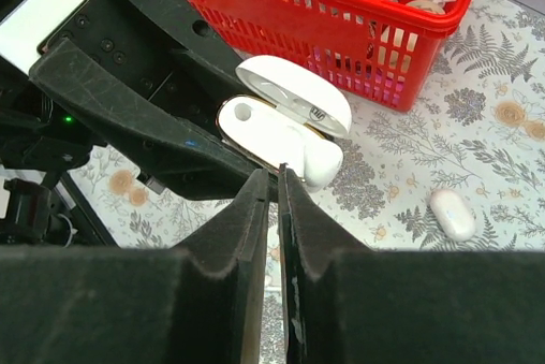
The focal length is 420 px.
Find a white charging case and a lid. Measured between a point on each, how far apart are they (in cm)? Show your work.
White charging case: pixel (275, 131), depth ≈ 17.4 cm
Lid: pixel (302, 96), depth ≈ 16.3 cm
Gap in the image plane ≈ 1.7 cm
Depth gap = 17.4 − 16.3 = 1.1 cm
Total distance = √(gap in the image plane² + depth gap²) = √(1.7² + 1.1²) = 2.0 cm
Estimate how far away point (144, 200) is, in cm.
61.8
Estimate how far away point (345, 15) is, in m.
0.48
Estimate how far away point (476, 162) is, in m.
0.57
